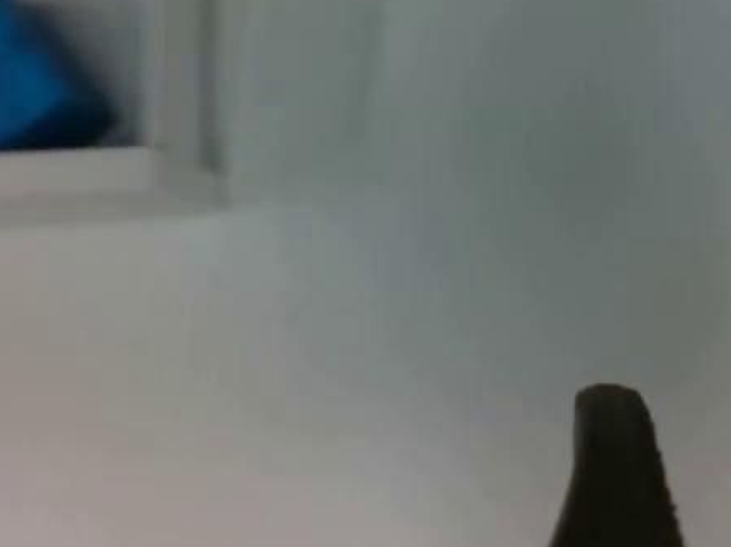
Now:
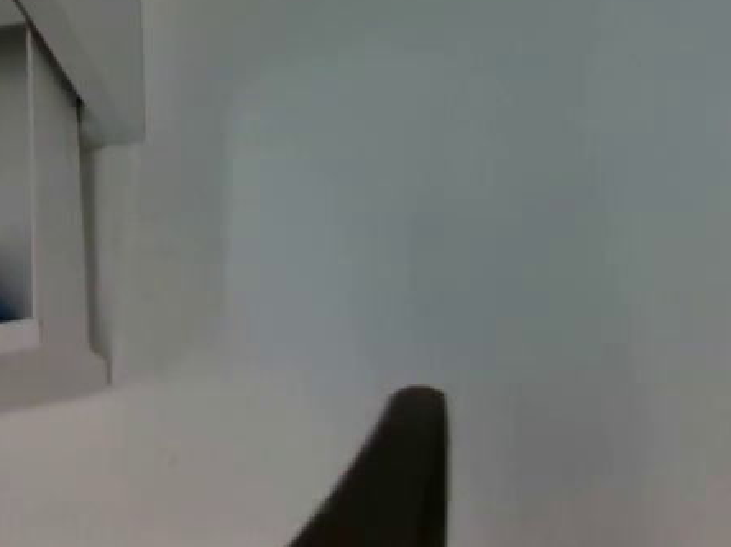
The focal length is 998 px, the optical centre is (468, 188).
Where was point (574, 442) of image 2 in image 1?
out of view
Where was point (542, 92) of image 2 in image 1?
out of view
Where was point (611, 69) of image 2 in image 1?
out of view
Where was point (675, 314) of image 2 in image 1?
out of view
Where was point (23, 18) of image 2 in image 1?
out of view
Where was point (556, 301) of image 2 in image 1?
out of view
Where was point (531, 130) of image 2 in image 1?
out of view
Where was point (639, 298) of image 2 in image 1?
out of view
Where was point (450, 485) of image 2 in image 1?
on the gripper
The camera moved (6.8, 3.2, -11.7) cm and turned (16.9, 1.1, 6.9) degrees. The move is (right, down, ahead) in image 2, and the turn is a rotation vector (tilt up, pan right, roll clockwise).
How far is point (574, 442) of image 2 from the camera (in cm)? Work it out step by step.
In image 1: out of view, so can't triangulate
Depth ≈ 42.2 cm
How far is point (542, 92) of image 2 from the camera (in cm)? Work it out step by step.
In image 1: out of view, so can't triangulate
Depth ≈ 51.3 cm
